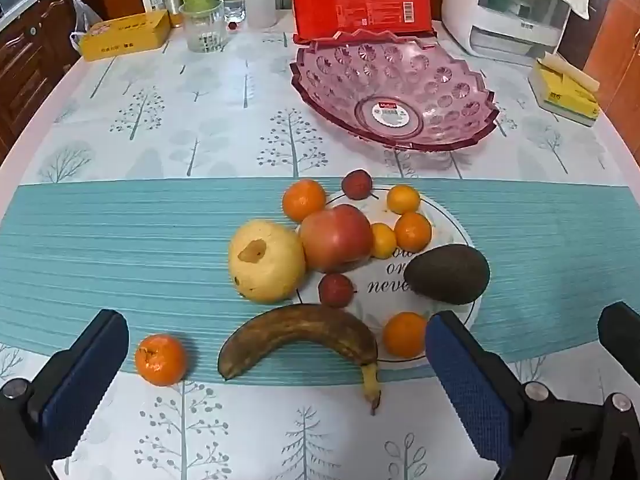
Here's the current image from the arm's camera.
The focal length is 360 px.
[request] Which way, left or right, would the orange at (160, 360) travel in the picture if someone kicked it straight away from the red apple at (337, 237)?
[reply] Left.
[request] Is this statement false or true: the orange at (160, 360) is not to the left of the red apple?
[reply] False.
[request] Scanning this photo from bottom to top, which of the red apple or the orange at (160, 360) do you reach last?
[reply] The red apple.
